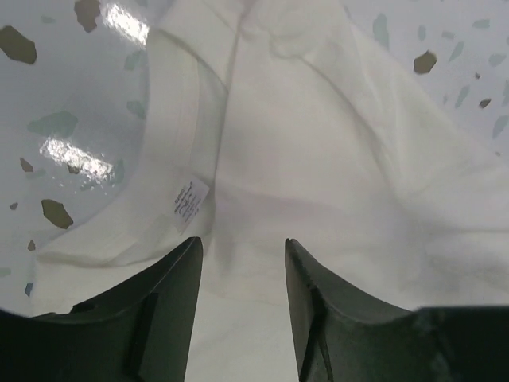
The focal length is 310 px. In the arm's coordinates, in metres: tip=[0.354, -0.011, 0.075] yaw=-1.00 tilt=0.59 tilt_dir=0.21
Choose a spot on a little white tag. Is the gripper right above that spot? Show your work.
Little white tag: at (193, 192)
Where the gripper would land: (223, 202)
Offset right in the image ≈ -0.020 m
Offset up in the image ≈ 0.008 m
Image right, in the arm's axes = (cos(yaw), sin(yaw)) = (cos(-1.00), sin(-1.00)) = (0.540, -0.841)
Image up, in the arm's axes = (-sin(yaw), cos(yaw)) = (0.841, 0.540)
Move = offset right × image right + offset up × image up = -0.020 × (0.540, -0.841) + 0.008 × (0.841, 0.540) = (-0.004, 0.021) m
Goal = tip + move = (0.354, -0.011) + (-0.004, 0.021) = (0.350, 0.010) m
Length of the move = √((-0.004)² + 0.021²) = 0.021 m
Lined up (within 0.02 m)? 0.021 ≥ 0.02, so no
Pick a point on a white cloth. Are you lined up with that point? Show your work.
White cloth: at (342, 161)
Where the gripper would land: (223, 202)
Offset right in the image ≈ 0.086 m
Offset up in the image ≈ 0.026 m
Image right, in the arm's axes = (cos(yaw), sin(yaw)) = (cos(-1.00), sin(-1.00)) = (0.540, -0.841)
Image up, in the arm's axes = (-sin(yaw), cos(yaw)) = (0.841, 0.540)
Move = offset right × image right + offset up × image up = 0.086 × (0.540, -0.841) + 0.026 × (0.841, 0.540) = (0.068, -0.058) m
Goal = tip + move = (0.354, -0.011) + (0.068, -0.058) = (0.422, -0.069) m
Length of the move = √(0.068² + (-0.058)²) = 0.089 m
Lined up (within 0.02 m)? 0.089 ≥ 0.02, so no
